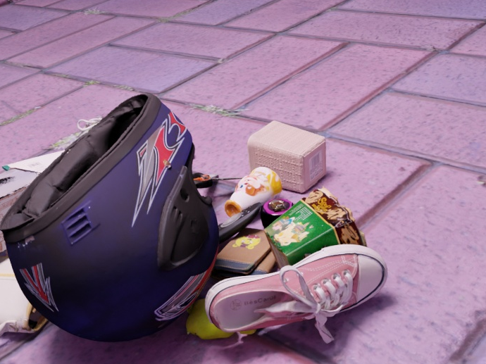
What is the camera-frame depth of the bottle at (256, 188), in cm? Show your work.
Edges: (224, 208), (279, 177)
Physical size parallel to the image plane ≈ 10.4 cm
Size in the image = sqrt((279 - 224)^2 + (208 - 177)^2) = 63 px
Focal length ≈ 650 px
Distance from the camera = focal length * physical size / size in the image = 650 * 10.4 / 63 = 107.3 cm
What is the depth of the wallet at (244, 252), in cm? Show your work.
Edges: (214, 263), (276, 263)
Physical size parallel to the image plane ≈ 9.0 cm
Size in the image = 276 - 214 = 62 px
Distance from the camera = focal length * physical size / size in the image = 650 * 9.0 / 62 = 94.4 cm
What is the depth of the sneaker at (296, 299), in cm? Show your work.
Edges: (209, 320), (385, 263)
Physical size parallel to the image plane ≈ 22.4 cm
Size in the image = sqrt((385 - 209)^2 + (320 - 263)^2) = 185 px
Distance from the camera = focal length * physical size / size in the image = 650 * 22.4 / 185 = 78.7 cm
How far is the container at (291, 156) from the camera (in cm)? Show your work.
Edges: (248, 156), (326, 156)
Physical size parallel to the image plane ≈ 13.4 cm
Size in the image = 326 - 248 = 78 px
Distance from the camera = focal length * physical size / size in the image = 650 * 13.4 / 78 = 111.7 cm
